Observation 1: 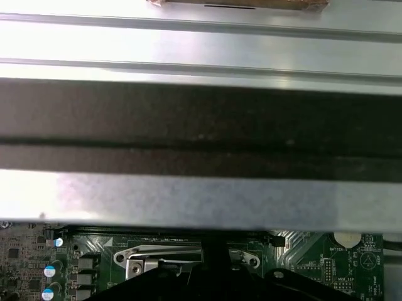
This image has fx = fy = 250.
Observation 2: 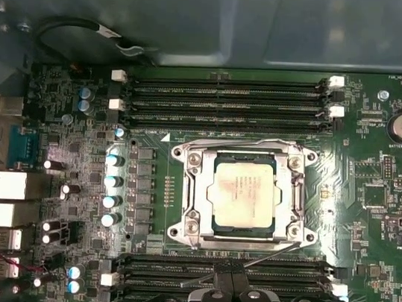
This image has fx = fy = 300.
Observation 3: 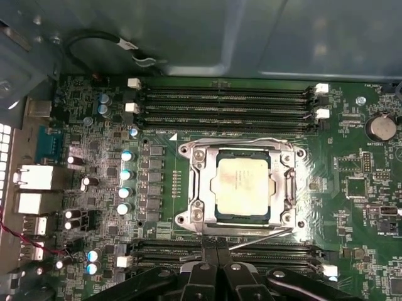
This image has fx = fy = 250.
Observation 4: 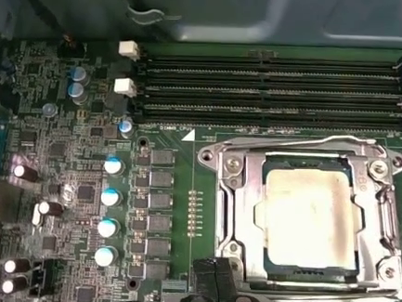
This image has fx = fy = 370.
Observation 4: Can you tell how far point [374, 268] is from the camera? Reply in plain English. That's 167 mm.
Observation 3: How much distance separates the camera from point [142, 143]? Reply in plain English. Close to 205 mm.
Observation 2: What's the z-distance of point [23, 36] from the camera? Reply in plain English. About 176 mm from the camera.
